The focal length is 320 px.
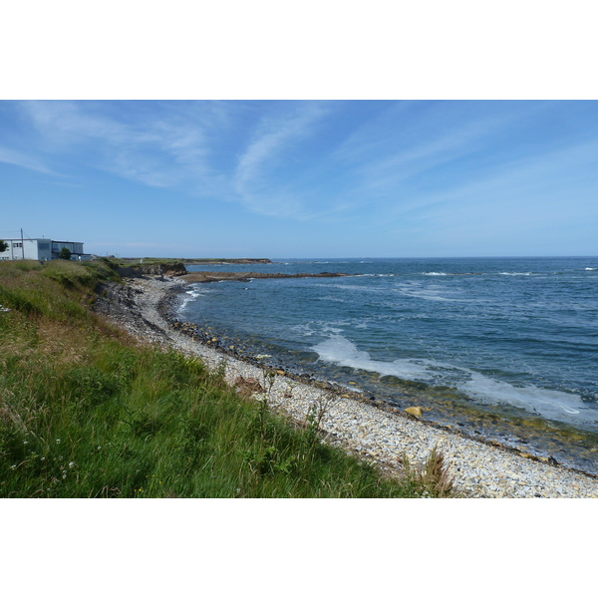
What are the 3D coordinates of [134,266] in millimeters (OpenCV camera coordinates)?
(-36775, -7222, 71438)

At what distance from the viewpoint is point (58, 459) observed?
3.08 m

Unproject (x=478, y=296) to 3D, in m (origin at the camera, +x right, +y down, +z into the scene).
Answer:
(25.90, -0.36, 46.12)

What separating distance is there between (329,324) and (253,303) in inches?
585

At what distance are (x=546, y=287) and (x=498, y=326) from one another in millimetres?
41824

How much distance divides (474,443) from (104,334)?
1210 cm

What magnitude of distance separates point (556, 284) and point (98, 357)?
76.4m

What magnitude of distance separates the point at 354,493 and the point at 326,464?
79cm

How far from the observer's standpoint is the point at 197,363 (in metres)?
8.98

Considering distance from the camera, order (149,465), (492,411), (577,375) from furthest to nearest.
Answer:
(577,375) > (492,411) > (149,465)

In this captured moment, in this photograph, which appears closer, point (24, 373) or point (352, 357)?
point (24, 373)

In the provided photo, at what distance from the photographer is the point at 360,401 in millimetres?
12125

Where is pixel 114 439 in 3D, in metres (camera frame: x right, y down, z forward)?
(-2.14, 1.62, 3.71)

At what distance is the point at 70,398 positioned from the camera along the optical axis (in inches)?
181

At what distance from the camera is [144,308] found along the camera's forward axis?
99.3 feet

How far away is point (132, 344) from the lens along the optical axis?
10.5 meters

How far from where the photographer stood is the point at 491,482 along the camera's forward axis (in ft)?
23.7

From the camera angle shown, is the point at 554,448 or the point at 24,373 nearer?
the point at 24,373

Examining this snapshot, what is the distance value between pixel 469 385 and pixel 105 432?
14.1 meters

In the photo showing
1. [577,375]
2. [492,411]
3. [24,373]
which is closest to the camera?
[24,373]

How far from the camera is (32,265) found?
1103 inches

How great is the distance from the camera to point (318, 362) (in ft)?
55.6

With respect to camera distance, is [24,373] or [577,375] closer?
[24,373]
